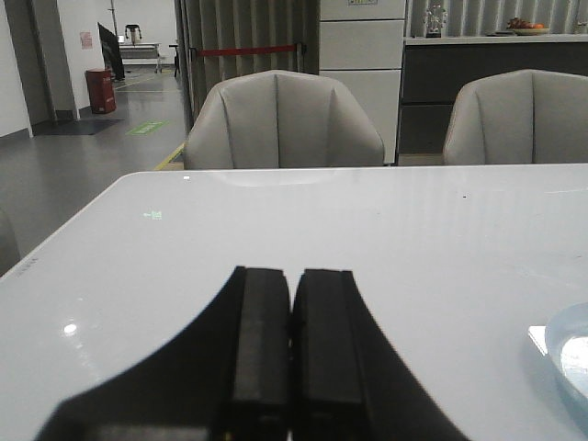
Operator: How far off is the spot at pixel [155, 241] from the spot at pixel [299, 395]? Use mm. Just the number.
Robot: 576
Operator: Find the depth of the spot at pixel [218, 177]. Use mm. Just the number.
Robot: 886
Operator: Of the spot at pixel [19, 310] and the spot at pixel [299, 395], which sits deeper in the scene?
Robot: spot at pixel [19, 310]
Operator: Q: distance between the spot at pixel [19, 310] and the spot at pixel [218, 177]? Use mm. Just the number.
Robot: 468
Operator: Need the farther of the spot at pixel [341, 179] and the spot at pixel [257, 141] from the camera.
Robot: spot at pixel [257, 141]
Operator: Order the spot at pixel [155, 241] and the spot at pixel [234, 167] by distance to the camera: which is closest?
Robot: spot at pixel [155, 241]
